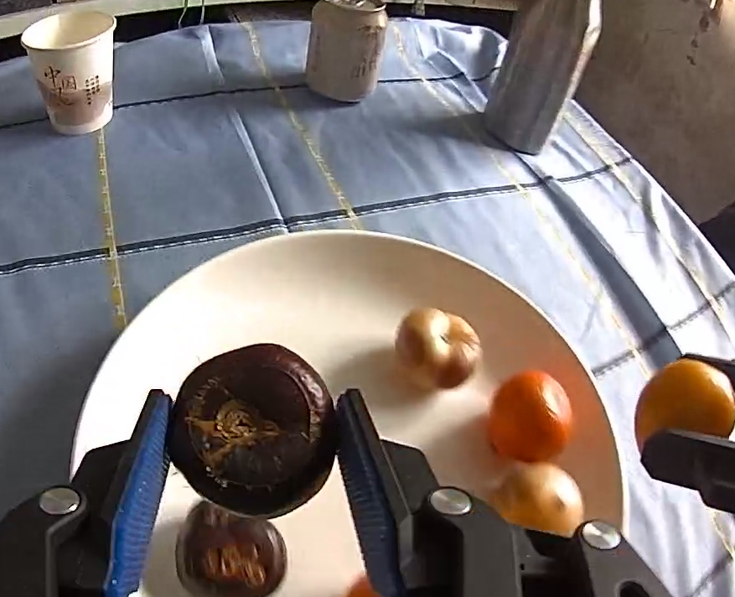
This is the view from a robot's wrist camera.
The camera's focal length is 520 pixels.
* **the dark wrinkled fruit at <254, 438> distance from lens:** 10.9 cm.
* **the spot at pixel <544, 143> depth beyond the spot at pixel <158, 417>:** 34.5 cm.
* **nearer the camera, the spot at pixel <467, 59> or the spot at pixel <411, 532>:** The spot at pixel <411, 532>.
